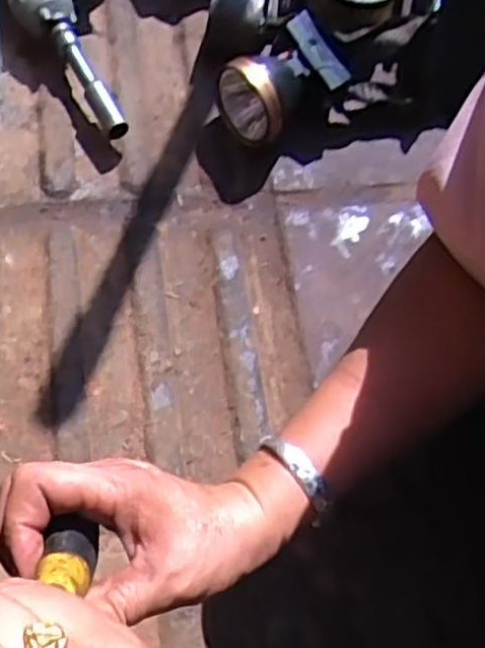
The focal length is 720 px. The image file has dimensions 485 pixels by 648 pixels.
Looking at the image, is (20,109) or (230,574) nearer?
(230,574)

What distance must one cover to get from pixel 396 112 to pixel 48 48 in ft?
1.160

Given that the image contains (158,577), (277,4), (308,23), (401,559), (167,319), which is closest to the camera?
(158,577)

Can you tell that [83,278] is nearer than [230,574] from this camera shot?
No

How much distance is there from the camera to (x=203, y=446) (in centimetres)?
59.5

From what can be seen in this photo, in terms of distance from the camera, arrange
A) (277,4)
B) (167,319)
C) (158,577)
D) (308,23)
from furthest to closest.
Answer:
(277,4)
(308,23)
(167,319)
(158,577)

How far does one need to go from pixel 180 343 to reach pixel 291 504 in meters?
0.304

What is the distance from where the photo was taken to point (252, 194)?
71.3cm

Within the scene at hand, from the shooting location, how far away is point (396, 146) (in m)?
0.758

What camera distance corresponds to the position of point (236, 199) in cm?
70.7

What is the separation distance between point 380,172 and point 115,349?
32.6 centimetres

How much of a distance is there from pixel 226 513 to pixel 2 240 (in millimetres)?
423

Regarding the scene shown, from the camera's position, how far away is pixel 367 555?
1.903 feet

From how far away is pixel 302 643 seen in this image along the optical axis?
0.546m

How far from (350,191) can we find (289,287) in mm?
130

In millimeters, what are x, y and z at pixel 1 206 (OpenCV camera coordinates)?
(-227, -110, 675)

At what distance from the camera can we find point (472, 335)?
386 mm

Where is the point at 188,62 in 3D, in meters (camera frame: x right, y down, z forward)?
(-0.058, -0.273, 0.780)

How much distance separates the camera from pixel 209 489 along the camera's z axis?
0.344 meters

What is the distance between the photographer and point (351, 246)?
69.6cm

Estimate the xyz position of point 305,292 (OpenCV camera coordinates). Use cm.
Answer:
(5.7, -2.8, 66.9)

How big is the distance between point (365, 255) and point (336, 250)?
0.028 m

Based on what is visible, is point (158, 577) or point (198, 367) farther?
point (198, 367)
